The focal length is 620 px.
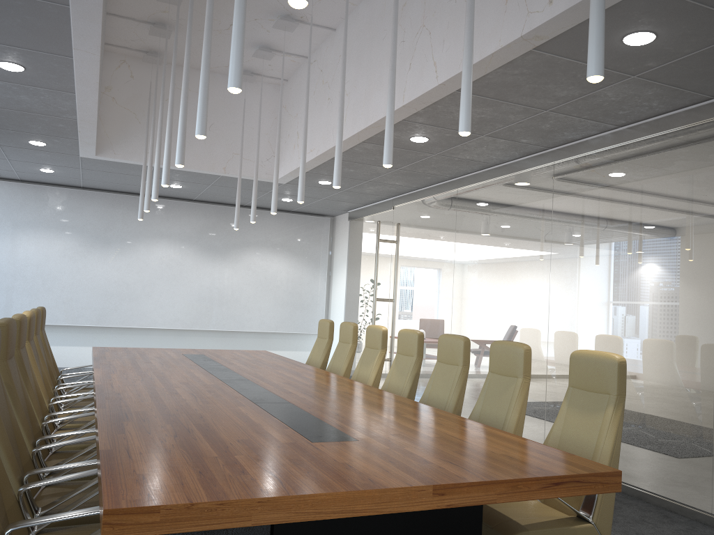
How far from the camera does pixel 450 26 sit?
16.6 ft

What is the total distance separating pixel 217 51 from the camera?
848cm

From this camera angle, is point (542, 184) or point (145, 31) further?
point (145, 31)

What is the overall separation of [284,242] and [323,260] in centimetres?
92

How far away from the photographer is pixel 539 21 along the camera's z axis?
4012mm

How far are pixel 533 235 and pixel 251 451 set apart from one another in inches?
203

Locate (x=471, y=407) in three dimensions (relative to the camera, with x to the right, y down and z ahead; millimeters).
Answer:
(1499, 1847, 8128)

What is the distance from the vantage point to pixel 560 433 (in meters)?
4.08

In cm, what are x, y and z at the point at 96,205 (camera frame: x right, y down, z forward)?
(-479, -115, 1136)

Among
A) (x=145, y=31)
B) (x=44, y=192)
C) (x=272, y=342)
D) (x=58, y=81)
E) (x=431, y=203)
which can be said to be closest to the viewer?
(x=58, y=81)

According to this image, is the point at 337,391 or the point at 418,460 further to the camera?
the point at 337,391

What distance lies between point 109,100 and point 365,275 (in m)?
5.27

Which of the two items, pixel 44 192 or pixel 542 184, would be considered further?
pixel 44 192

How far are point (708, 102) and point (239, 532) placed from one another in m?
5.07

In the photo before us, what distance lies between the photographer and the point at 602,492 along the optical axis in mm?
2900

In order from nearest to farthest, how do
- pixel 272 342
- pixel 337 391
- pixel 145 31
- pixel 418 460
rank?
pixel 418 460 → pixel 337 391 → pixel 145 31 → pixel 272 342

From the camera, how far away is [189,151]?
9119 mm

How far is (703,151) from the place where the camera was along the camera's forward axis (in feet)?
17.3

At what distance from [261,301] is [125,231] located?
293 cm

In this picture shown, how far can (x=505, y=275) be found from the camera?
7.66 m

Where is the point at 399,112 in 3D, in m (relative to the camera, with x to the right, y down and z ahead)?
(0.41, -1.49, 5.95)

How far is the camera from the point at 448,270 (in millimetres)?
8887

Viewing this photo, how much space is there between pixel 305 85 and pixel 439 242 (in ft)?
9.75
